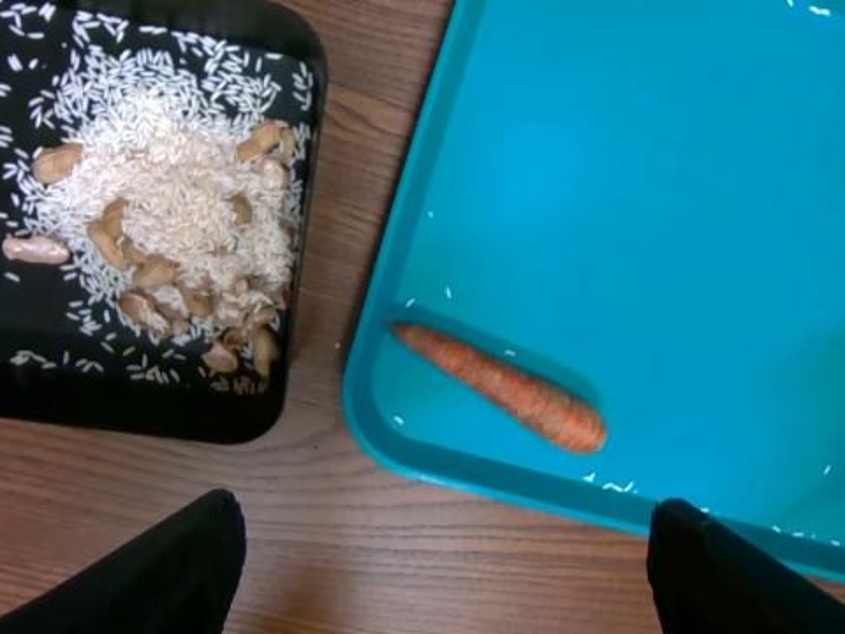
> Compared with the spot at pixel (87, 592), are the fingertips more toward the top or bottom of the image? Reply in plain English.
The fingertips are closer to the top edge than the spot at pixel (87, 592).
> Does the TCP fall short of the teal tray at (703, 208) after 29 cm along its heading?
no
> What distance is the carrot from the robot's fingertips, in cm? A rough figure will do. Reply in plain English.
Measured at the fingertips, my distance to the carrot is 20 cm.
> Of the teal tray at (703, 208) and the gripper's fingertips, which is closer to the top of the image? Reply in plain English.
The teal tray at (703, 208) is closer to the top edge than the gripper's fingertips.
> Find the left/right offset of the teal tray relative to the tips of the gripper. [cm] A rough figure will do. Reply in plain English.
To be in line with the teal tray, the fingertips should slide 13 cm to the right.
